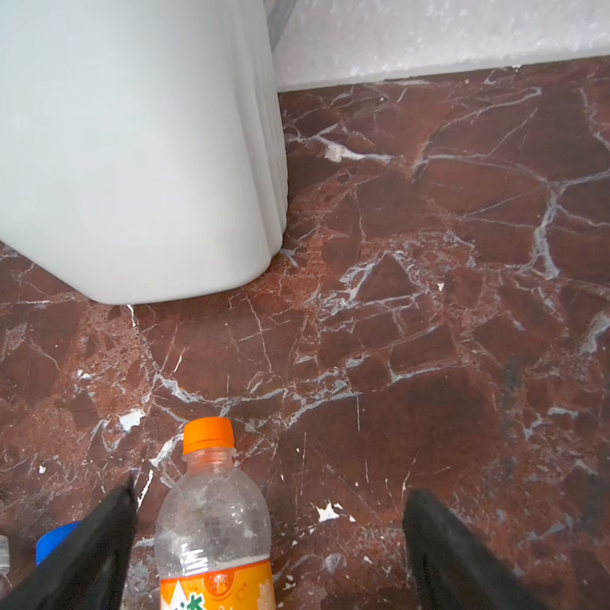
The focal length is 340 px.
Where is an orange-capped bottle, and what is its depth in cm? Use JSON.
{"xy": [212, 528], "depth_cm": 16.7}
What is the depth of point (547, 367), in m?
0.21
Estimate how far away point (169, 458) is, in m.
0.25
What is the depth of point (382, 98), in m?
0.36
